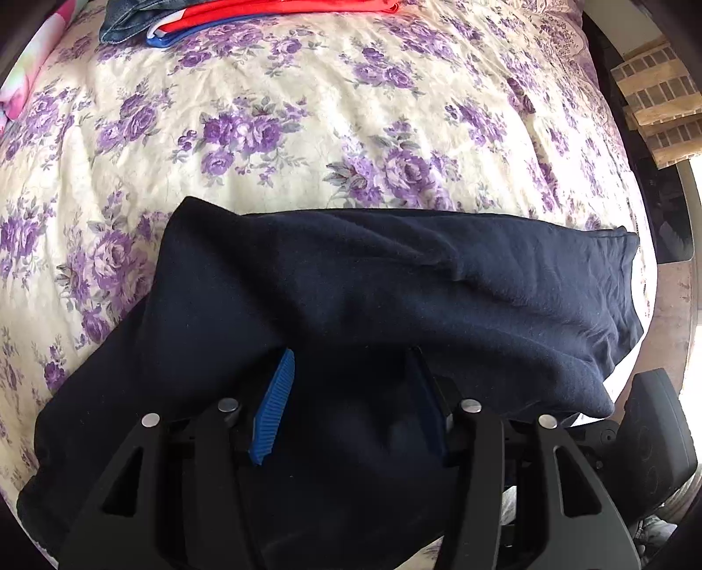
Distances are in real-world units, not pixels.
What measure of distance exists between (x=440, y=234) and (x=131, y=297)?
6.28 inches

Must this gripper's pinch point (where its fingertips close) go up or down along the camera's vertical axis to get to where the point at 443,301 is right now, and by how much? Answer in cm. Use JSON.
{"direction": "up", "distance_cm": 2.9}

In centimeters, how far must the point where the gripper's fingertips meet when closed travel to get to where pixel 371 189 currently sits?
9.5

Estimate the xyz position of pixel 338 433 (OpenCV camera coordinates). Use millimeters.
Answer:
(-5, 63, 107)

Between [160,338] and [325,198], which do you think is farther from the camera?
[325,198]

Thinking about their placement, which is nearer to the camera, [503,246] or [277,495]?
[277,495]

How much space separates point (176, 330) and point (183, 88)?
15.9cm

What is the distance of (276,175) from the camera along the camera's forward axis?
135 millimetres

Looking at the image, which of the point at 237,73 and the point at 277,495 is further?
the point at 237,73

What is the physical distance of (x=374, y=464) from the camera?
10.7 cm

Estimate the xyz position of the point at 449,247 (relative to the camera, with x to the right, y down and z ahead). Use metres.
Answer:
(0.047, -0.020, 0.120)

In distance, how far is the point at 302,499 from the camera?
0.309ft

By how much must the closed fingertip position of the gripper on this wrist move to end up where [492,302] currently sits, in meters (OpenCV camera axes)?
(0.077, -0.028, 0.001)

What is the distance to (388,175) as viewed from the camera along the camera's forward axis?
0.153 metres

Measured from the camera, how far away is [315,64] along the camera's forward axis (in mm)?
146

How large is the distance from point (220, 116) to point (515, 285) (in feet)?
0.646

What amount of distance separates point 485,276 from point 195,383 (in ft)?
0.471

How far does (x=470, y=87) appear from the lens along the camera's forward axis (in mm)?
195

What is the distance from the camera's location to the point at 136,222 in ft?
0.352

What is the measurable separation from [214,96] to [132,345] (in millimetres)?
153

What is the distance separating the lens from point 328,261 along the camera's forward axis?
11.0 cm

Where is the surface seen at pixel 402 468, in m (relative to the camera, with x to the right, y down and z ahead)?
(0.025, 0.086, 0.109)

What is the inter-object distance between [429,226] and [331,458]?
11.8 cm

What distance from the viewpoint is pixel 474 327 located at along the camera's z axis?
124mm

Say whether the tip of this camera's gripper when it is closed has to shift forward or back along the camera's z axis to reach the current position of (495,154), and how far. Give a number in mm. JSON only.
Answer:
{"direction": "forward", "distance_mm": 60}
